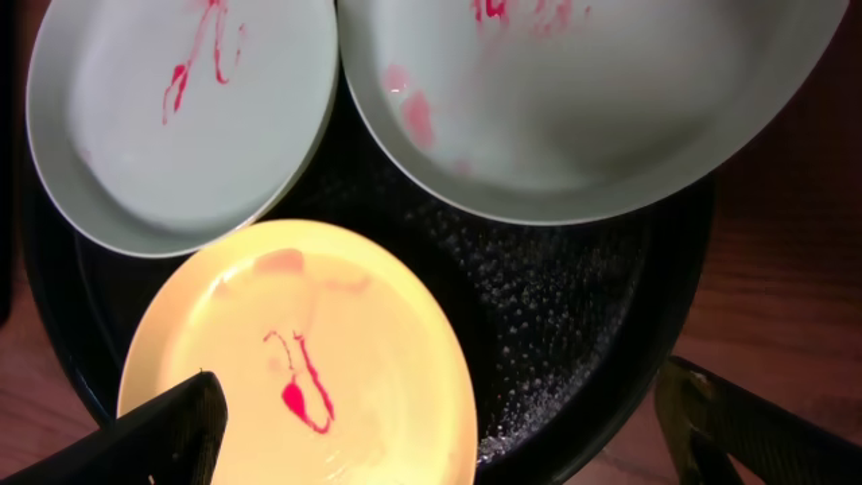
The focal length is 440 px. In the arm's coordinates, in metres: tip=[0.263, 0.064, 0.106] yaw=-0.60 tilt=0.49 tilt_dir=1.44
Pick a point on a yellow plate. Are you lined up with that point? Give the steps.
Yellow plate: pixel (291, 310)
Going straight down, the gripper lands at: (486, 317)
Error right in the picture ≈ -0.097 m
Error up in the picture ≈ 0.000 m
Picture right, in the arm's axes = (cos(yaw), sin(yaw)) = (cos(-0.60), sin(-0.60)) = (0.825, -0.565)
Picture up, in the arm's axes = (-sin(yaw), cos(yaw)) = (0.565, 0.825)
Move = error right × picture right + error up × picture up = -0.097 × (0.825, -0.565) + 0.000 × (0.565, 0.825) = (-0.080, 0.055) m
Target = tip + move = (0.263, 0.064) + (-0.080, 0.055) = (0.183, 0.119) m
Length of the move = √((-0.080)² + 0.055²) = 0.097 m
Lined up (within 0.02 m)? 0.097 ≥ 0.02, so no
